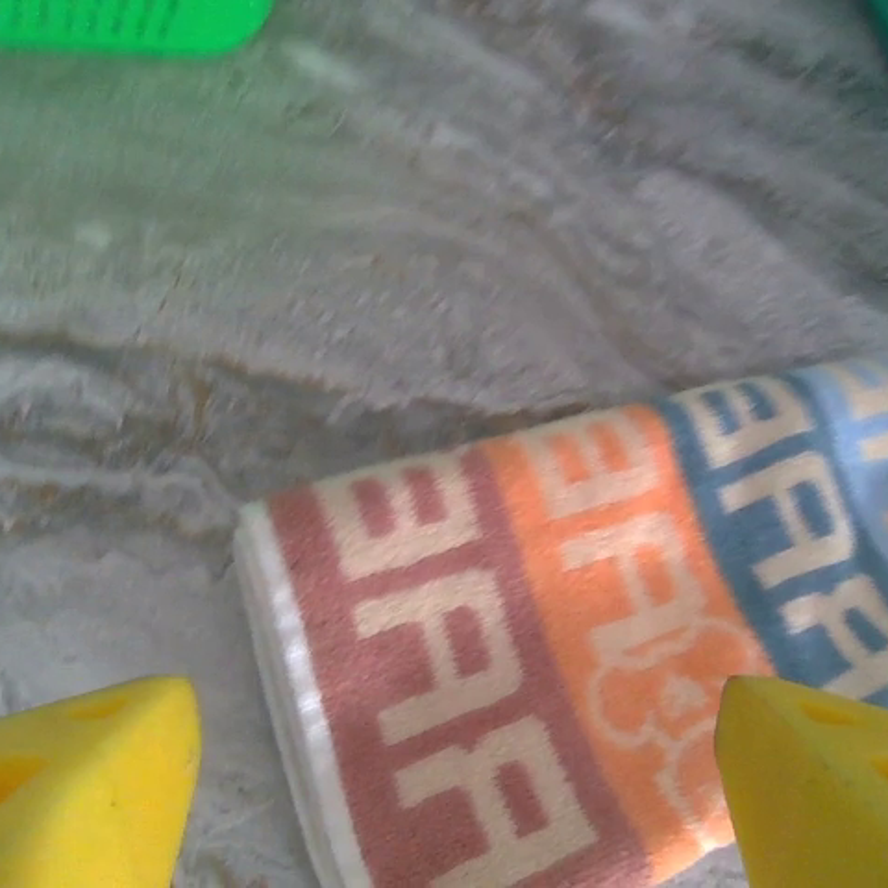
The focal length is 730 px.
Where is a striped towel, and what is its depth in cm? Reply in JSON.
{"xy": [505, 624], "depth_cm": 19.6}
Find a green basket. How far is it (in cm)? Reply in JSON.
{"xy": [193, 32], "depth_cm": 24.7}
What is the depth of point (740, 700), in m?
0.087
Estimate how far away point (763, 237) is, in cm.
30.8
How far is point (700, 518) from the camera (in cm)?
22.4
